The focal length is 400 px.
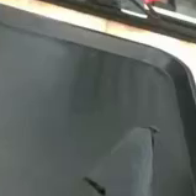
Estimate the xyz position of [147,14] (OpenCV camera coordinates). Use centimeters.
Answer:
(9.4, -15.8, 74.6)

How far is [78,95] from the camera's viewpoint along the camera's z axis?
46.5 cm

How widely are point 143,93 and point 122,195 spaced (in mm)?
446

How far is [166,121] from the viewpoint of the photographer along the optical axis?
0.46 m

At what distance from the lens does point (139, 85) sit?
52.6 centimetres

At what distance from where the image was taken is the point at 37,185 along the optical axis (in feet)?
1.07

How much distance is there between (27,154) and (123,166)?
0.932 feet

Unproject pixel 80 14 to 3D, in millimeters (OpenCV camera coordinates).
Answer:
(-28, -149, 718)

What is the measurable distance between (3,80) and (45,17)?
0.578 ft

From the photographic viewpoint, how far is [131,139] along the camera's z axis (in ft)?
0.32

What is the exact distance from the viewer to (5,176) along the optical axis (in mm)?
328

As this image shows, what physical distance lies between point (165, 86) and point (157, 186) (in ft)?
0.69

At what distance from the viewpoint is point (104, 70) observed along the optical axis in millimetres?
537

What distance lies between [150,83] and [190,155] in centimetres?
15.3

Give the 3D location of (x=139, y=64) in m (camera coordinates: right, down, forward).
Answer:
(0.063, -0.049, 0.584)

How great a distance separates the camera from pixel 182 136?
1.454 feet

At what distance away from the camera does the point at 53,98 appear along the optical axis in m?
0.45

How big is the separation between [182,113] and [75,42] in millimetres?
206
